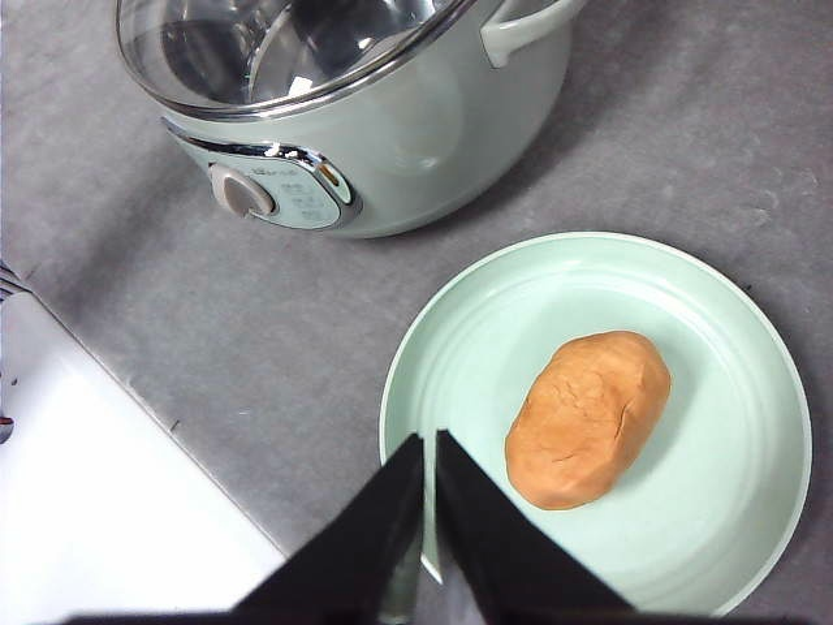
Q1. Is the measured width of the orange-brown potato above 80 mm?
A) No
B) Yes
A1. A) No

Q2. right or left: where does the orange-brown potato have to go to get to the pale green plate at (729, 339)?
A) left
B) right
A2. B) right

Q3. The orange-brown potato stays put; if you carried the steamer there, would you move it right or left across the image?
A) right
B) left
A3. A) right

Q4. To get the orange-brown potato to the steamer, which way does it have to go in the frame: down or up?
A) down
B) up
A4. B) up

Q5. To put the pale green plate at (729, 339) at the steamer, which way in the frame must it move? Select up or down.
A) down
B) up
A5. B) up

